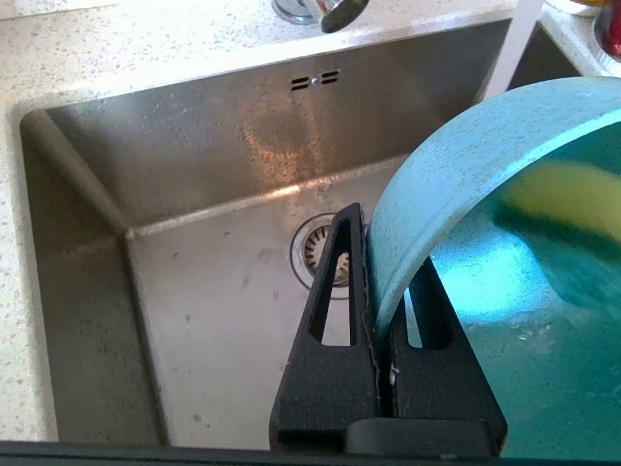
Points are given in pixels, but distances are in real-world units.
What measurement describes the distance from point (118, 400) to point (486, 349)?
309 millimetres

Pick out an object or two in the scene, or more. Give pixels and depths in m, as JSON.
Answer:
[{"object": "steel sink", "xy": [202, 291], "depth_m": 0.512}, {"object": "teal bowl", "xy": [557, 362], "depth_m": 0.162}]

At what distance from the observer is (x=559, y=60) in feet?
1.471

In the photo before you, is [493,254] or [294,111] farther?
[294,111]

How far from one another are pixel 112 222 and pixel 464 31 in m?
0.445

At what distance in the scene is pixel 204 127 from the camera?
42.5 centimetres

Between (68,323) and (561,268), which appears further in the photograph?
(68,323)

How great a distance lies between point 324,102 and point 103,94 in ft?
0.701

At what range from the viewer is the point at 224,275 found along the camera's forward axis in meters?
0.522

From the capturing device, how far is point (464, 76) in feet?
1.658

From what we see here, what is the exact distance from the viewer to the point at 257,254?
535 millimetres

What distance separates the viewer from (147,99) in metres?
0.373

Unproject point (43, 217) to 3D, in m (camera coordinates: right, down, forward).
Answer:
(-0.202, -0.012, 0.323)

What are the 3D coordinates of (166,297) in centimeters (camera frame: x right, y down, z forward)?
(-17.2, 7.7, 50.6)

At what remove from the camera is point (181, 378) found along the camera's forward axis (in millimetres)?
467

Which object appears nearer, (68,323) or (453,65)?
(68,323)

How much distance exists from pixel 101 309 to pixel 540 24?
54.1cm

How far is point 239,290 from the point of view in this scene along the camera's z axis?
1.689ft
